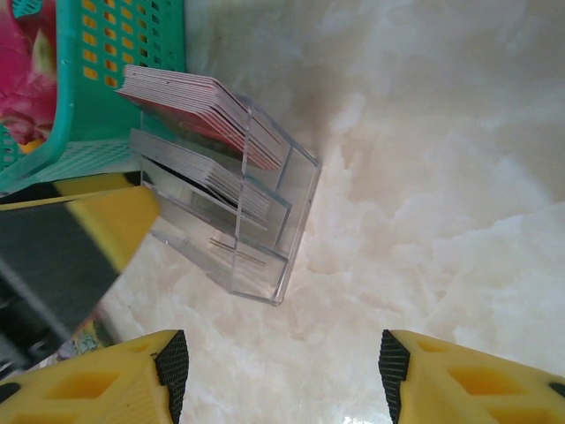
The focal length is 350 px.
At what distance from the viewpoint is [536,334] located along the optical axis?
0.456ft

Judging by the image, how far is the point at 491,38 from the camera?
0.489 feet

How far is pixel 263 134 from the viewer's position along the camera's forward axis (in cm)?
16.9

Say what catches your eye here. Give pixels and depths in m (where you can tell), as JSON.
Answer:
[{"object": "clear stand", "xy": [265, 247]}, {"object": "tabletop", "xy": [424, 177], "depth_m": 0.167}]

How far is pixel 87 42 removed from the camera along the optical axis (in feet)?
0.669

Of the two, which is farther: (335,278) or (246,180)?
(335,278)

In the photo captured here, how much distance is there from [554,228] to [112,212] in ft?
0.590

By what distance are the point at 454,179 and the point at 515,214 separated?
28 millimetres

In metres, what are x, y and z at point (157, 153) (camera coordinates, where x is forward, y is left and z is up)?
(0.192, 0.069, 0.035)

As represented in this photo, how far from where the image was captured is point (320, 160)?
206mm

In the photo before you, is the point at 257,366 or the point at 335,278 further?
the point at 257,366

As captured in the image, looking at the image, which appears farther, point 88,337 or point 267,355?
point 88,337

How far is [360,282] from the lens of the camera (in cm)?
18.9

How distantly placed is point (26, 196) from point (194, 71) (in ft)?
0.506

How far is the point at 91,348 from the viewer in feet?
1.165

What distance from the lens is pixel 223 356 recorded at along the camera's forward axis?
0.259 m

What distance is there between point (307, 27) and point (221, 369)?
244 millimetres

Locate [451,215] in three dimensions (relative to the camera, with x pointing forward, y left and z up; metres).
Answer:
(0.159, -0.078, 0.000)
